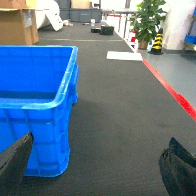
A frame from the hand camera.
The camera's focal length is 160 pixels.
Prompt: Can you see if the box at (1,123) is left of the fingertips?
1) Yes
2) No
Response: 1) Yes

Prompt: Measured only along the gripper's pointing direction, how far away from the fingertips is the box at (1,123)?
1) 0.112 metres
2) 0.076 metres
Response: 1) 0.112 metres

